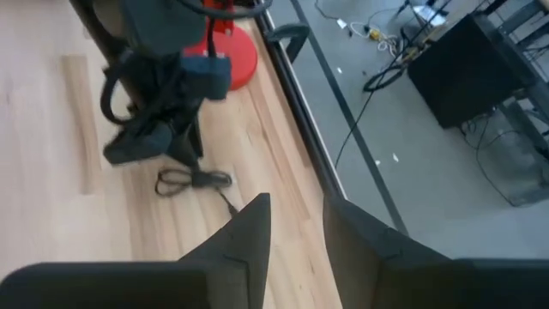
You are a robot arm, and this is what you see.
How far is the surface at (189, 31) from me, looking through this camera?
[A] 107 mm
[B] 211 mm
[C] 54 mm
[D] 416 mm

[B]

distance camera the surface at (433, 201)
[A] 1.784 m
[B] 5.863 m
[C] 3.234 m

[A]

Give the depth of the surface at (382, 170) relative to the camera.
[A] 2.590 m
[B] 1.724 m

[B]

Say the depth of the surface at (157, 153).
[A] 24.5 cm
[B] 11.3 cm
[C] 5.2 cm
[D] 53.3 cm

[A]

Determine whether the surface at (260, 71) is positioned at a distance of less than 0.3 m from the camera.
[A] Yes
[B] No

[B]

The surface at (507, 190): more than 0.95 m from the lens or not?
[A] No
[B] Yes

[B]

